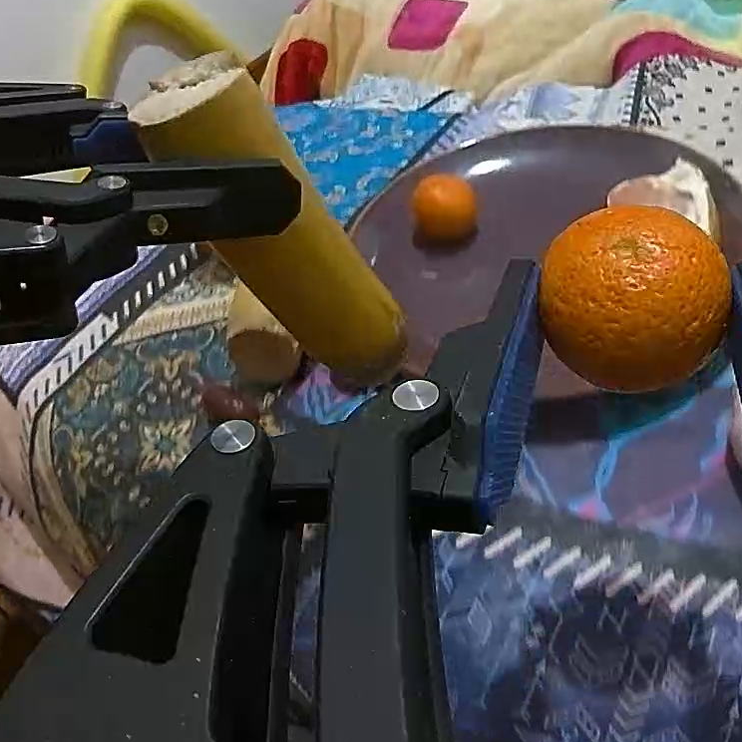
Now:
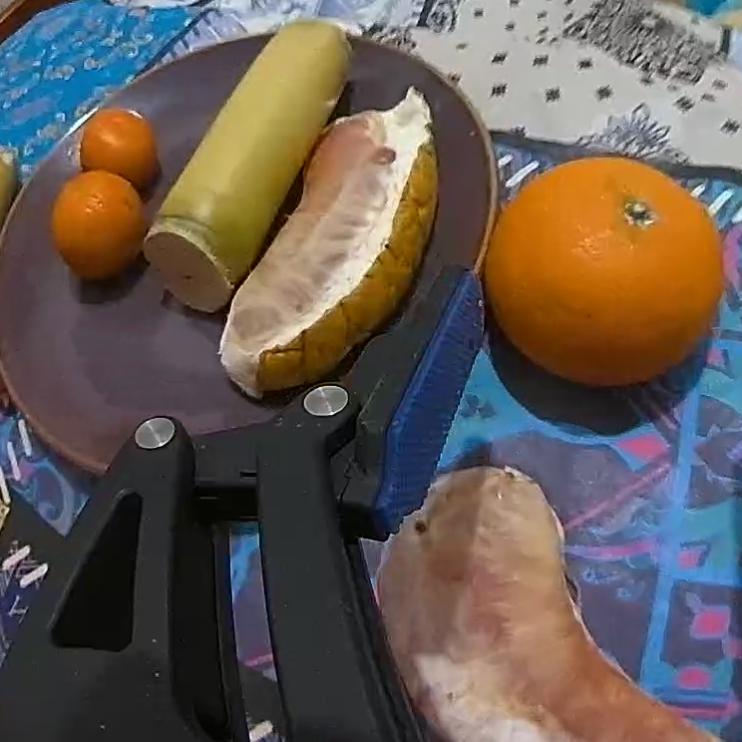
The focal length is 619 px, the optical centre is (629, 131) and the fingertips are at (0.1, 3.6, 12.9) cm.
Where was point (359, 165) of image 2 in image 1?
[667, 201]
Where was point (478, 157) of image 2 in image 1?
[738, 198]
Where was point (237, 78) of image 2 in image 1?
[546, 152]
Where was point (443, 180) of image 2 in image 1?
[720, 212]
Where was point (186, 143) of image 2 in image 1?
[509, 197]
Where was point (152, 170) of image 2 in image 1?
[476, 218]
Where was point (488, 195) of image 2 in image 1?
out of view
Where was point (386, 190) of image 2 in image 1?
[696, 215]
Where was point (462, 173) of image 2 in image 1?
[731, 208]
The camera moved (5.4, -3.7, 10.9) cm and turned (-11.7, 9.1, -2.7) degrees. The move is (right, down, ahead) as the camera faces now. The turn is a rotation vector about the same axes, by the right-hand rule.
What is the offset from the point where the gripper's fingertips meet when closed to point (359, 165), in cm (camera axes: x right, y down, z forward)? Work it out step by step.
In image 1: (667, 201)
Lens distortion: too large to triangulate
Depth ≈ 17.5 cm
Right of the camera ≈ -8.2 cm
Down from the camera ≈ 1.0 cm
From the fingertips = (right, down, depth) - fingertips = (-8.2, 1.0, 17.5) - (0.1, 3.6, 12.9) = (-8.3, -2.6, 4.6) cm
Would the fingertips close on that exact spot? no
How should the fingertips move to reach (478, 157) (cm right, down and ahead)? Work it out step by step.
In image 1: (738, 198)
Lens distortion: small
Without the rotation = (738, 198) rotated by (11.7, -9.1, 2.7) degrees = (638, 74)
Disparity in x = 638 - 478 = 160 px
Pixels from centre = 638 - 629 = 9 px
Depth = (focal length × move right - pixels from centre × move ahead) / disparity = (619 × 5.4 - 9 × 10.9) / 160 = (3342.6 - 98.1) / 160 = 3244.5 / 160 = 20.3 cm
Right of the camera = (x - centre x) × depth / focal length = (478 - 629) × 20.3 / 619 = -5.0 cm
Down from the camera = (y - centre y) × depth / focal length = (157 - 131) × 20.3 / 619 = 0.9 cm
From the fingertips = (right, down, depth) - fingertips = (-5.0, 0.9, 20.3) - (0.1, 3.6, 12.9) = (-5.1, -2.7, 7.4) cm
Would the fingertips close on that exact spot? no
